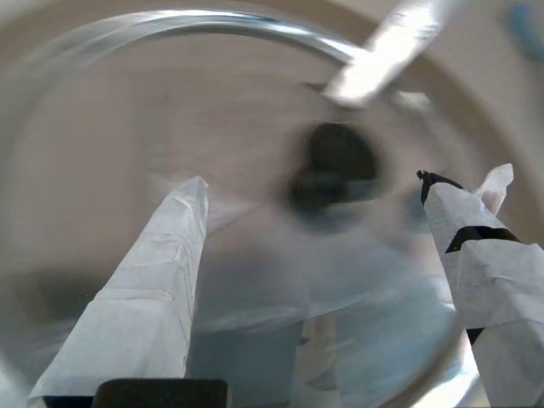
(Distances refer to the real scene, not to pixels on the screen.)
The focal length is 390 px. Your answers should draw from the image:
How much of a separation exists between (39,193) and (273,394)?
120 millimetres

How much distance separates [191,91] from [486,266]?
6.47 inches

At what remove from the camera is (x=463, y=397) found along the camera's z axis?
5.84 inches

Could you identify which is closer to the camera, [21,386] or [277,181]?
[21,386]

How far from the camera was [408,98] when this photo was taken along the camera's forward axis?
22.5cm

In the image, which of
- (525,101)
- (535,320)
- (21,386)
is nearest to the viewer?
(535,320)

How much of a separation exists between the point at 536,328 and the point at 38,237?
0.159 metres

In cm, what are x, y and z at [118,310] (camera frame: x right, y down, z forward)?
(-2.9, 2.0, 7.4)

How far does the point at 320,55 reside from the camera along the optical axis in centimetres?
23.4

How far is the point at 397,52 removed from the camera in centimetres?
19.9

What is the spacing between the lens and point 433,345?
6.26 inches

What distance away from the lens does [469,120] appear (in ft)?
0.735

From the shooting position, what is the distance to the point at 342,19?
25.0 centimetres

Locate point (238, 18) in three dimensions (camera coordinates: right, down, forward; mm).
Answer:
(-20, -110, 233)

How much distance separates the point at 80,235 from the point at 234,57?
0.126 m

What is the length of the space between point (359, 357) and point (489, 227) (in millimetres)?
81

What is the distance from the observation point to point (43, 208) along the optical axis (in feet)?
0.515

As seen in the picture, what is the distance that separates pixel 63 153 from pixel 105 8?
97 millimetres

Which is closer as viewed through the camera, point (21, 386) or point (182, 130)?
point (21, 386)

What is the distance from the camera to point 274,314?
0.501ft

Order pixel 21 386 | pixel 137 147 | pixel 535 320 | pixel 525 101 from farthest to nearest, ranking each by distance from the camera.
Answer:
pixel 525 101
pixel 137 147
pixel 21 386
pixel 535 320

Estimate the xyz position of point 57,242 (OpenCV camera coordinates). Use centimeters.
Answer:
(-8.2, 1.5, 15.2)

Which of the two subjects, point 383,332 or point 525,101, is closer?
point 383,332
